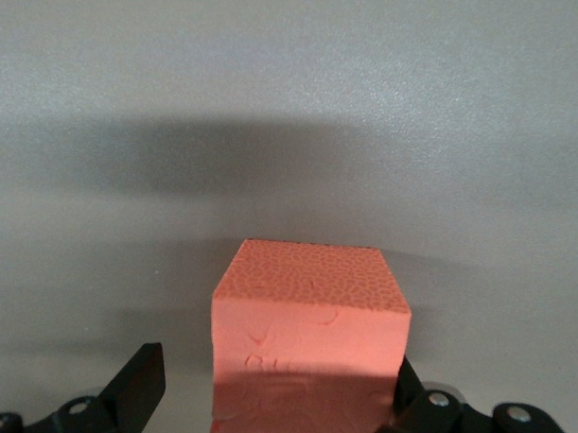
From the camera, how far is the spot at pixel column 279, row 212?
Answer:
15.6 centimetres
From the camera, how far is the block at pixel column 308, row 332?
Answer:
11.2 centimetres
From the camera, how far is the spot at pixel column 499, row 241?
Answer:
15.3 centimetres
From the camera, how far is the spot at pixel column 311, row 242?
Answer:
15.9 centimetres
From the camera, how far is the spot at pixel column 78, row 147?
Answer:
15.6 centimetres
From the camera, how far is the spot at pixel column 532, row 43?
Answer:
13.5 centimetres
